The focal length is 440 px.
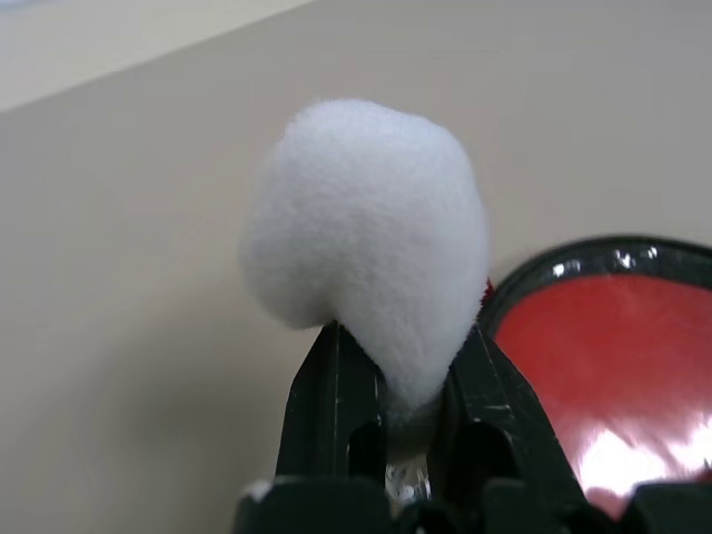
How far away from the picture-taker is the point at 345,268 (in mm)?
66

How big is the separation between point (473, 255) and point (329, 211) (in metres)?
0.022

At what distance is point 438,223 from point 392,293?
0.012m

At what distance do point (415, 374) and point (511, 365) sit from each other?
0.015m

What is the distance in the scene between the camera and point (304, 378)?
0.065 meters

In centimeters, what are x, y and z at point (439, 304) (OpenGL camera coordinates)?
(1.2, -0.5, -6.3)

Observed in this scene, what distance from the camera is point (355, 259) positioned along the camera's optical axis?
2.56 inches

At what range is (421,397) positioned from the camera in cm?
6.5

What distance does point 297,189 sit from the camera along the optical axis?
0.217 ft

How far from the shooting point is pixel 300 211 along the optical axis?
6.6 centimetres

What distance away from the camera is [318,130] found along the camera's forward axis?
68 mm

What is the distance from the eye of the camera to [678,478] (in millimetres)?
130

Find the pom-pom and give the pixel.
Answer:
(367, 223)

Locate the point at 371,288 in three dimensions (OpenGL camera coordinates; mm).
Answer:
(2, -3, -65)
